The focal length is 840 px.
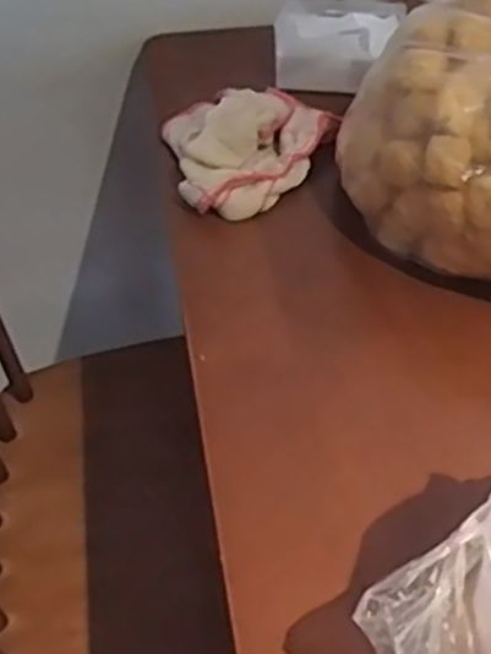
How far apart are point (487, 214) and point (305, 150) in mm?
222

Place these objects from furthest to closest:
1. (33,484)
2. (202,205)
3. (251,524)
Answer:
(33,484) → (202,205) → (251,524)

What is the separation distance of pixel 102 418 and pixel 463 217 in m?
0.51

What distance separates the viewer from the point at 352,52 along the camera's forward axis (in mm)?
740

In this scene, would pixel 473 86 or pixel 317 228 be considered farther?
pixel 317 228

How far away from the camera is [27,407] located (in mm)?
960

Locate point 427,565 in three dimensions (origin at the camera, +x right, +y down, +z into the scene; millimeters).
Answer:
(76, 98, 359)

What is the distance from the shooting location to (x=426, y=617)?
13.70 inches

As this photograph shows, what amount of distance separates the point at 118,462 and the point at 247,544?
16.33 inches

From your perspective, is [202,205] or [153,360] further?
[153,360]

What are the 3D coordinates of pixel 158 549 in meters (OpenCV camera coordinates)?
(-0.077, 0.200, 0.812)

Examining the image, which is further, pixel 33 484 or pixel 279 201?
pixel 33 484

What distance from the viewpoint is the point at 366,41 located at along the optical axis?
0.73m

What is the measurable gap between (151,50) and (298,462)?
20.95 inches

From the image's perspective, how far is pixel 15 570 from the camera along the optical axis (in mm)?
833

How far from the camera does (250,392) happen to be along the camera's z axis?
0.54 m

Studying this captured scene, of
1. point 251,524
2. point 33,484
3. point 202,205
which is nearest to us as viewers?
point 251,524

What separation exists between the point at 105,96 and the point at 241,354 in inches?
20.45

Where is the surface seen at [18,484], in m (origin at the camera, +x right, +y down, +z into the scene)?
(-0.225, 0.154, 0.899)

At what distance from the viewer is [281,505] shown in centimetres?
50.7

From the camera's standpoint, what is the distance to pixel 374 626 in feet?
1.18

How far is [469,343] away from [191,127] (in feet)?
0.99

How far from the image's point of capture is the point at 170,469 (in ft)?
2.80
